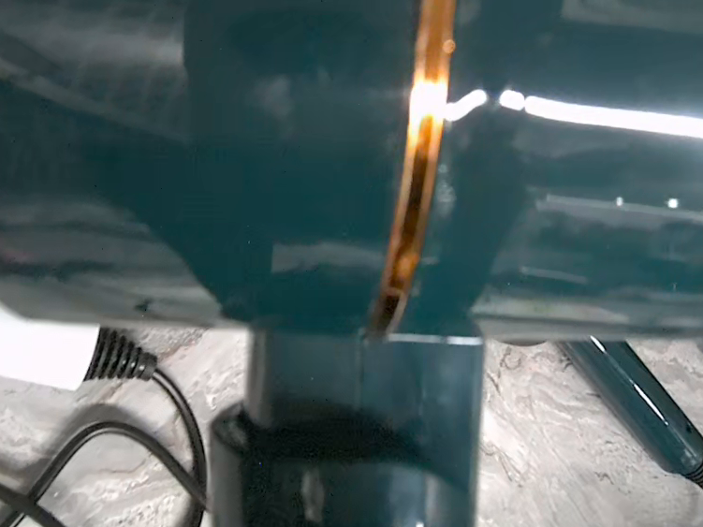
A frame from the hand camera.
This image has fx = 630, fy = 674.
**Question:** Please estimate how far the spot at pixel (529, 116) lies from the spot at pixel (595, 490). (in cm) Use a full sentence.
**Answer:** Between the spot at pixel (529, 116) and the spot at pixel (595, 490), the distance is 37.7 centimeters.

**Question:** At what distance from the camera does the spot at pixel (46, 513) appear (cm)? Use a full sentence.
**Answer:** The depth of the spot at pixel (46, 513) is 24.7 centimeters.

**Question:** The spot at pixel (529, 116) — depth (cm)? Use a full sentence.
**Answer:** From the lens, the spot at pixel (529, 116) is about 6.2 centimeters away.

**Question:** Which one's nearer, the spot at pixel (4, 451) or the spot at pixel (633, 72)? Use a full sentence.
**Answer:** For the spot at pixel (4, 451) versus the spot at pixel (633, 72), closer to the camera is the spot at pixel (633, 72).

**Question:** In terms of distance from the camera, by what margin does the spot at pixel (595, 490) exceed the spot at pixel (573, 52) (cm)? Use a full sentence.
**Answer:** The difference in camera distance, the spot at pixel (595, 490) minus the spot at pixel (573, 52), is 32.5 centimeters.

**Question:** How far is the spot at pixel (124, 361) from me, looking through this camera (cm)? Use a full sentence.
**Answer:** The camera is separated from the spot at pixel (124, 361) by 26.8 centimeters.

